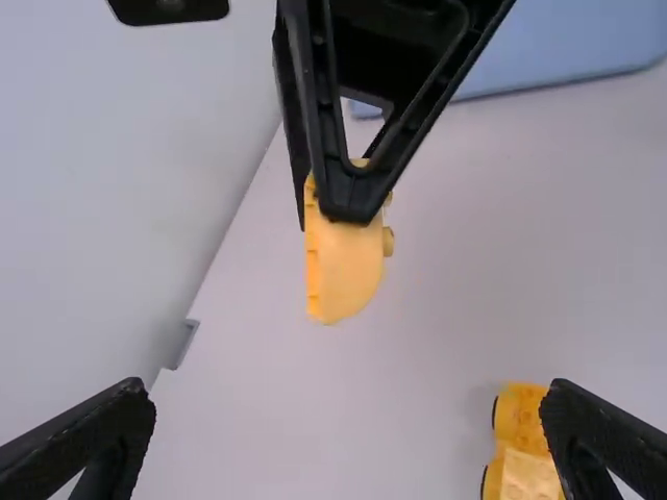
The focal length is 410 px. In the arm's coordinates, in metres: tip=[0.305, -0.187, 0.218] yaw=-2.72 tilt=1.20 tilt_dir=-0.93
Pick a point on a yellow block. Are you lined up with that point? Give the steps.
Yellow block: pixel (346, 260)
Where the gripper would land if lowered straight down: below the image
Offset right in the image: about 0.004 m
Offset up in the image: about 0.036 m
Image right, in the arm's axes = (cos(yaw), sin(yaw)) = (cos(-2.72), sin(-2.72)) = (-0.912, -0.409)
Image up, in the arm's axes = (-sin(yaw), cos(yaw)) = (0.409, -0.912)
Move = offset right * image right + offset up * image up = 0.004 * (-0.912, -0.409) + 0.036 * (0.409, -0.912) = (0.011, -0.034) m
New position = tip + move = (0.305, -0.187) + (0.011, -0.034) = (0.316, -0.221) m
Length of the move = sqrt(0.011^2 + (-0.034)^2) = 0.036 m
Lined up (within 0.02 m)? 0.036 >= 0.02, so no
